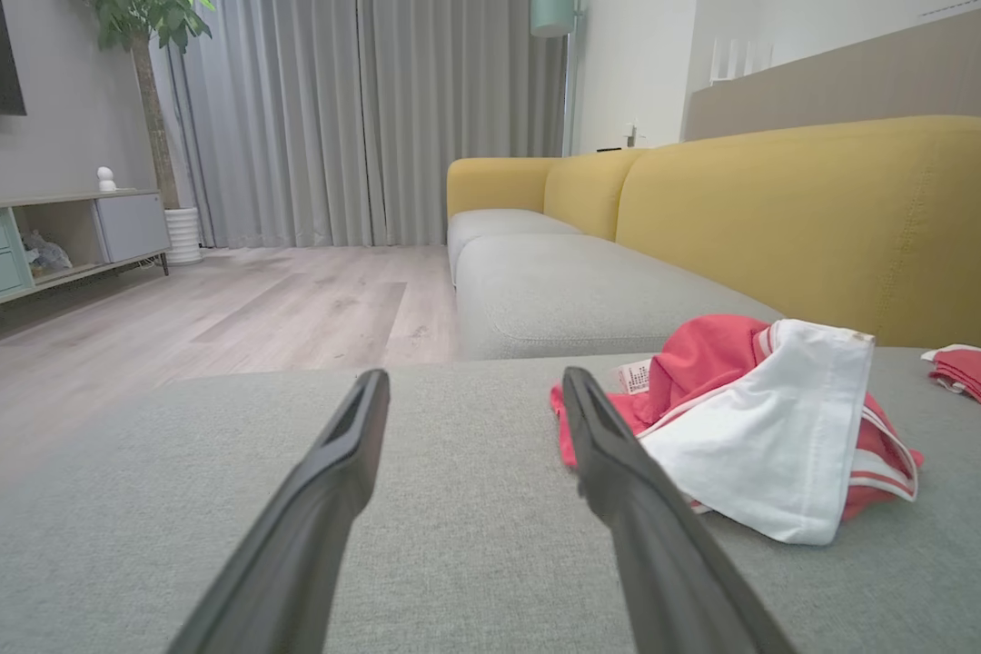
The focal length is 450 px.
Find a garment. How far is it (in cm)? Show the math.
Position in the image: (758, 421)
Edges: (715, 315), (827, 542)
Span in pixels = √((827 − 715)² + (542 − 315)²) = 253 px
Real span ≈ 15.7 cm
Depth = focal length × real span / span in pixels = 450 × 15.7 / 253 = 27.9 cm
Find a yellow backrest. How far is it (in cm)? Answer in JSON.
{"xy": [870, 223], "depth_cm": 67.4}
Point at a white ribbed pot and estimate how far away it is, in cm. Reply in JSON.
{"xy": [184, 255], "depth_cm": 285.8}
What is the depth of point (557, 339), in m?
0.698
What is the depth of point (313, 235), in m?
3.610
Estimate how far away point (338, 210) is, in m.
3.555
